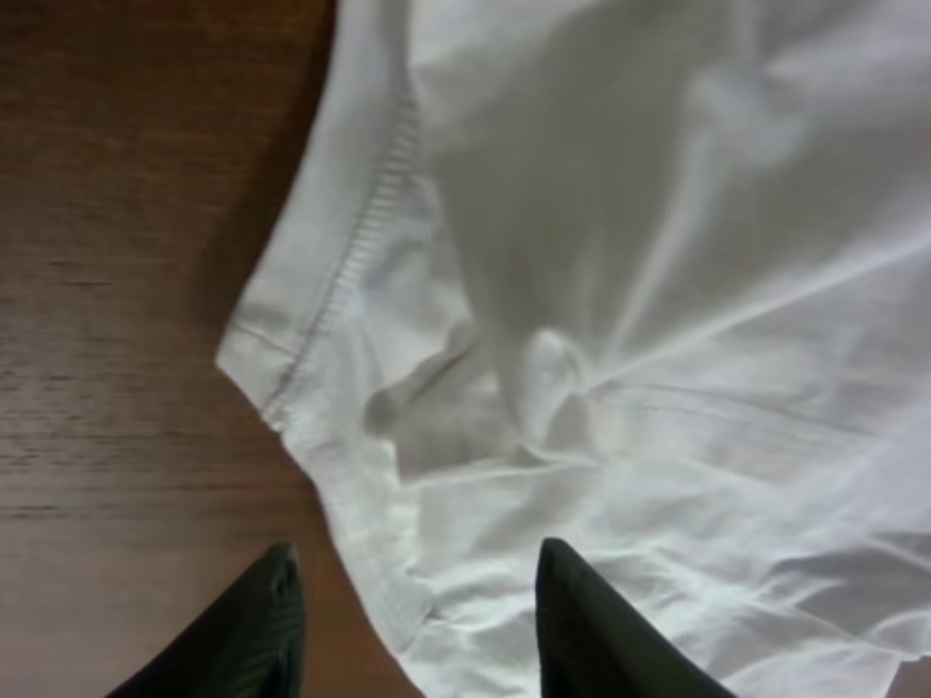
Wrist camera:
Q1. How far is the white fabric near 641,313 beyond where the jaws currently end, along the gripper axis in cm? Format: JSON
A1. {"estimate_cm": 8.2}

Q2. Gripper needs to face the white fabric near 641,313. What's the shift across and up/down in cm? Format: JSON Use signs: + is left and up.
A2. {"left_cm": -5.7, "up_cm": 0.8}

